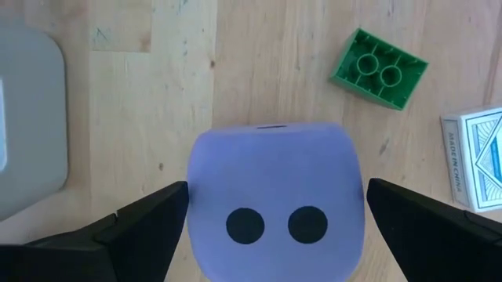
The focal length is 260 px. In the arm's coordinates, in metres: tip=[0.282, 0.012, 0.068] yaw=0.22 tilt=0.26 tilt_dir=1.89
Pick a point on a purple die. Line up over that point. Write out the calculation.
Purple die: pixel (276, 199)
Where the gripper would land: (276, 187)
Gap right in the image ≈ -0.001 m
Gap up in the image ≈ -0.005 m
Image right, in the arm's axes = (cos(yaw), sin(yaw)) = (cos(0.22), sin(0.22)) = (0.976, 0.218)
Image up, in the arm's axes = (-sin(yaw), cos(yaw)) = (-0.218, 0.976)
Move = gap right * image right + gap up * image up = -0.001 * (0.976, 0.218) + (-0.005) * (-0.218, 0.976) = (0.000, -0.005) m
New position = tip + move = (0.282, 0.012) + (0.000, -0.005) = (0.282, 0.007) m
Distance to move = sqrt(0.000^2 + (-0.005)^2) = 0.005 m
Lined up to begin with (within 0.02 m)? 0.005 < 0.02, so yes
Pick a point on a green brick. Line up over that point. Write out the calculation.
Green brick: pixel (380, 70)
Where the gripper would land: (276, 187)
Gap right in the image ≈ 0.068 m
Gap up in the image ≈ 0.060 m
Image right, in the arm's axes = (cos(yaw), sin(yaw)) = (cos(0.22), sin(0.22)) = (0.976, 0.218)
Image up, in the arm's axes = (-sin(yaw), cos(yaw)) = (-0.218, 0.976)
Move = gap right * image right + gap up * image up = 0.068 * (0.976, 0.218) + 0.060 * (-0.218, 0.976) = (0.053, 0.073) m
New position = tip + move = (0.282, 0.012) + (0.053, 0.073) = (0.335, 0.085) m
Distance to move = sqrt(0.053^2 + 0.073^2) = 0.090 m
Lined up to begin with (within 0.02 m)? 0.090 >= 0.02, so no
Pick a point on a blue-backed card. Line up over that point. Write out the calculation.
Blue-backed card: pixel (474, 157)
Where the gripper would land: (276, 187)
Gap right in the image ≈ 0.129 m
Gap up in the image ≈ 0.005 m
Image right, in the arm's axes = (cos(yaw), sin(yaw)) = (cos(0.22), sin(0.22)) = (0.976, 0.218)
Image up, in the arm's axes = (-sin(yaw), cos(yaw)) = (-0.218, 0.976)
Move = gap right * image right + gap up * image up = 0.129 * (0.976, 0.218) + 0.005 * (-0.218, 0.976) = (0.125, 0.033) m
New position = tip + move = (0.282, 0.012) + (0.125, 0.033) = (0.407, 0.045) m
Distance to move = sqrt(0.125^2 + 0.033^2) = 0.129 m
Lined up to begin with (within 0.02 m)? 0.129 >= 0.02, so no
